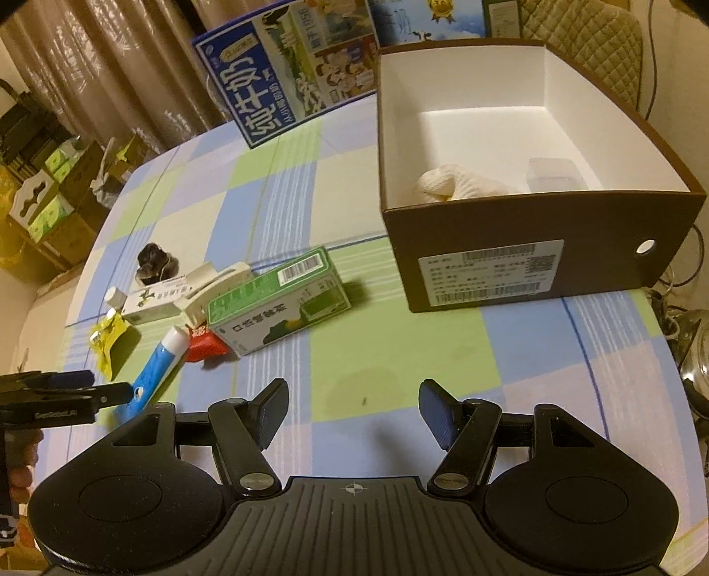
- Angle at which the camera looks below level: 53 degrees
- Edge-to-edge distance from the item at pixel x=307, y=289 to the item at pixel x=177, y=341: 2.4 in
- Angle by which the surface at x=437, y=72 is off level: 89 degrees
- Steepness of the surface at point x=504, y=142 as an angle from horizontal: 1 degree
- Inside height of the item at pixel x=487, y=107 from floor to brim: 4.5 in
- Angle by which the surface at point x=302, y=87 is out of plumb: 1 degree
